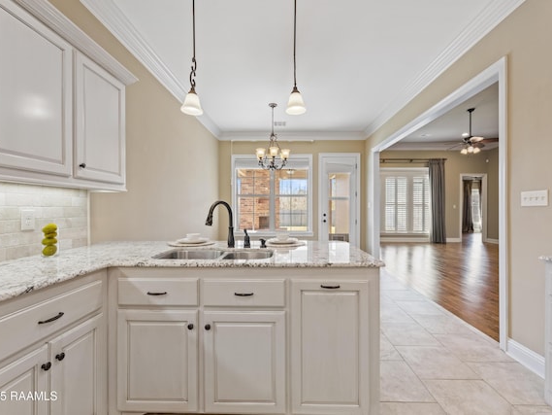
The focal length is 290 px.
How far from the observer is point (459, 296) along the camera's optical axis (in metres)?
3.71

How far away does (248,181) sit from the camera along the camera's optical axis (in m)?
6.44

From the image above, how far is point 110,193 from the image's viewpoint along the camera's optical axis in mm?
2427

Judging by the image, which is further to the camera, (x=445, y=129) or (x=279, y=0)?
(x=445, y=129)

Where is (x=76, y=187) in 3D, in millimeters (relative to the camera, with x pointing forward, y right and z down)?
(1716, -1173, -121)

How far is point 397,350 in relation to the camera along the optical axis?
243 cm

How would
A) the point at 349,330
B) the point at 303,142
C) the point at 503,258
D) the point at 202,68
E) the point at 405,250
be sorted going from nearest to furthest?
1. the point at 349,330
2. the point at 503,258
3. the point at 202,68
4. the point at 303,142
5. the point at 405,250

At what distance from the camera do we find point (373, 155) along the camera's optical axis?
572cm

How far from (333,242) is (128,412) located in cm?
175

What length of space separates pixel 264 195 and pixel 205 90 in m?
2.88

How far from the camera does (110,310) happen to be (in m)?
1.60

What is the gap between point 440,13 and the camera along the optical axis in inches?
94.4

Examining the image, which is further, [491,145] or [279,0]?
[491,145]

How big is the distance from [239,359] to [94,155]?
1500 mm

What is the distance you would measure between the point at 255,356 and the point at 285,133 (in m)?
5.19

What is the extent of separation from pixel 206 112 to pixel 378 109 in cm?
290

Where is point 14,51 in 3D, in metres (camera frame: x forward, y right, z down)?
(1.29, -1.15, -0.69)

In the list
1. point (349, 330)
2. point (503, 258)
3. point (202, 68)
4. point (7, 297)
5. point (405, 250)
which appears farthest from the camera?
point (405, 250)

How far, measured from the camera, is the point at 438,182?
880 cm

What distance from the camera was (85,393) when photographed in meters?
1.44

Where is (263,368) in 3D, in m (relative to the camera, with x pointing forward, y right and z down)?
(1.58, -0.07, 0.88)

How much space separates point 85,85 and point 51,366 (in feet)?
4.89

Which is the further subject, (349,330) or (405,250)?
(405,250)
